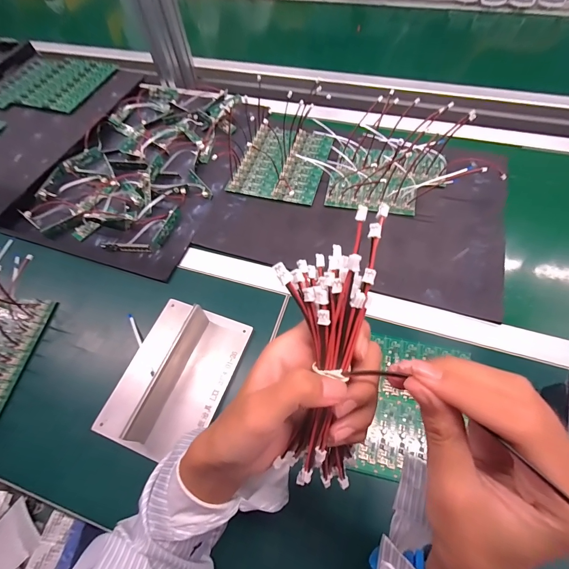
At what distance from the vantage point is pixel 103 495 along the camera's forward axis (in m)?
0.428

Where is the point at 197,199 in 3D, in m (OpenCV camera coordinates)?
(-0.158, -0.152, 0.572)

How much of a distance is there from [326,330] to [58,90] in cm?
83.5

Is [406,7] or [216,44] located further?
[216,44]

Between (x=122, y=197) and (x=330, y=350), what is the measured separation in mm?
532

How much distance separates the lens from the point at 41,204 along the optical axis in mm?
570

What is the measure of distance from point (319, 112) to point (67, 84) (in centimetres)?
74.1

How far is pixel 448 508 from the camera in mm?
136

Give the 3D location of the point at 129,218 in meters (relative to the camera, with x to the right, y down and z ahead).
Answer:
(-0.257, -0.108, 0.514)

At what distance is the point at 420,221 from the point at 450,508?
1.542 ft

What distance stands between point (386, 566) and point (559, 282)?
1.527 ft

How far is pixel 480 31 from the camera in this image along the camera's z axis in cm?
93.0

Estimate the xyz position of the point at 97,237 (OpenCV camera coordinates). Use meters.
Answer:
(-0.324, -0.080, 0.535)

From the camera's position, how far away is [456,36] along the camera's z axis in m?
0.956

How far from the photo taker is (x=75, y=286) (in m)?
0.509

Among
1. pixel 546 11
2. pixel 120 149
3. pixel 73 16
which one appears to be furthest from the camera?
pixel 73 16

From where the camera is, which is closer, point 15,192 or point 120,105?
point 15,192

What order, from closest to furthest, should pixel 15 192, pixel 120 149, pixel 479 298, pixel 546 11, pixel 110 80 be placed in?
1. pixel 479 298
2. pixel 15 192
3. pixel 120 149
4. pixel 110 80
5. pixel 546 11

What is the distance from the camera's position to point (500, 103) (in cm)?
63.7

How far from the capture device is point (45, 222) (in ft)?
1.807

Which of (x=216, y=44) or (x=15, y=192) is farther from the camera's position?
(x=216, y=44)

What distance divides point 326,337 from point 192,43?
1529mm

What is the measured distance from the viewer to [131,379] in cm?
41.6
